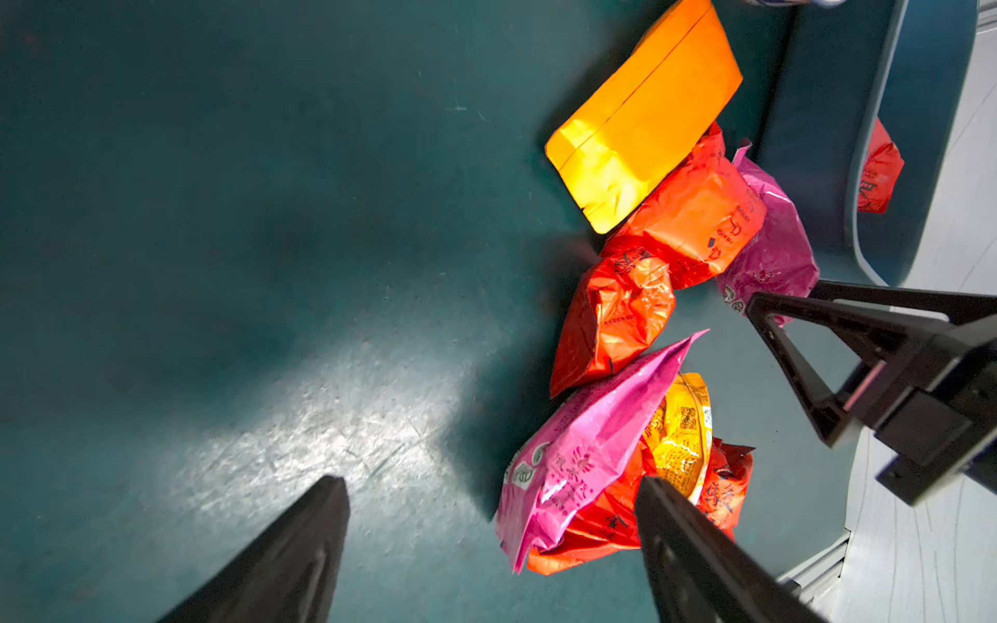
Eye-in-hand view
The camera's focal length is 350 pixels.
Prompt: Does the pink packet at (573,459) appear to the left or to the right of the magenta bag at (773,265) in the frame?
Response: Left.

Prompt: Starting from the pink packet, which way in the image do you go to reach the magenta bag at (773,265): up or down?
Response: Up.

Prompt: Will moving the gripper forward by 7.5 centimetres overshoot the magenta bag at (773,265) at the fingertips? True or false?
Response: False.

